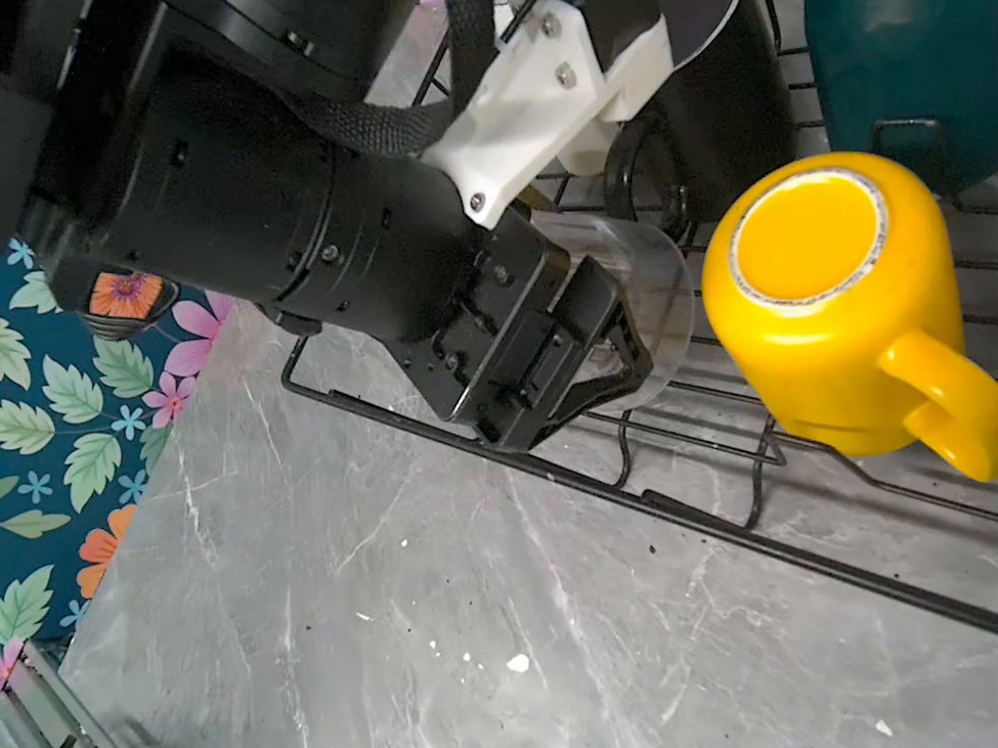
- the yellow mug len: 114 millimeters
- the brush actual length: No brush in view
